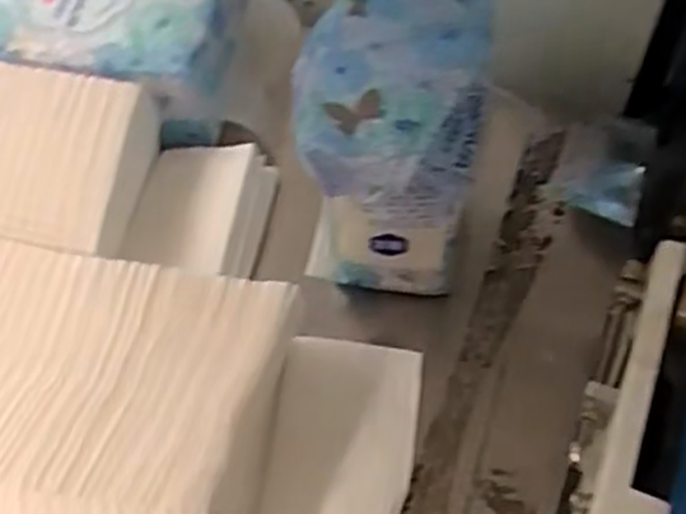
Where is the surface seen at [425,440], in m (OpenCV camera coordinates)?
(0.054, 0.120, 0.568)

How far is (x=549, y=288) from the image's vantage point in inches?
25.11

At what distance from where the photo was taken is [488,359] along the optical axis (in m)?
0.601

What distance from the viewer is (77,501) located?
460 millimetres

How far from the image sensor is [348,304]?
0.640 metres

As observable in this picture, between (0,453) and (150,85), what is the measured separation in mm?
290

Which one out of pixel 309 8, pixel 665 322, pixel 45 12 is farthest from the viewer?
pixel 309 8

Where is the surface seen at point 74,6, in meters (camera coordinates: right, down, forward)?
(-0.207, -0.193, 0.672)

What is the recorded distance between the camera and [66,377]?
0.501 meters

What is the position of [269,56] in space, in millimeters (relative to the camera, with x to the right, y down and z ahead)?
(-64, -174, 752)

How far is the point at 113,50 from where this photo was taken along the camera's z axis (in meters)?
0.657

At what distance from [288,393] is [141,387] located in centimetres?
10.1

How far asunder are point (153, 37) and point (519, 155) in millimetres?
298

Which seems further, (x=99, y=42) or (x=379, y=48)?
(x=99, y=42)

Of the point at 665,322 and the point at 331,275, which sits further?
the point at 331,275

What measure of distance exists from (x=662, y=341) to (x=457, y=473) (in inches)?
6.02

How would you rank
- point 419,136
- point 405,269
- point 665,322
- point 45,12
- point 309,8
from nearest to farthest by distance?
point 419,136 → point 665,322 → point 405,269 → point 45,12 → point 309,8

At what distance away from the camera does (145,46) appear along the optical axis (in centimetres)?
66.0

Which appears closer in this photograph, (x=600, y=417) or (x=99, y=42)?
(x=600, y=417)

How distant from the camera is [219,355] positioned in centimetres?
51.5

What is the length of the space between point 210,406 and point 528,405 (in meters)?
0.217

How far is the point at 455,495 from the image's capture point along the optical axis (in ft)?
1.810

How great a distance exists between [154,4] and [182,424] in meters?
0.361
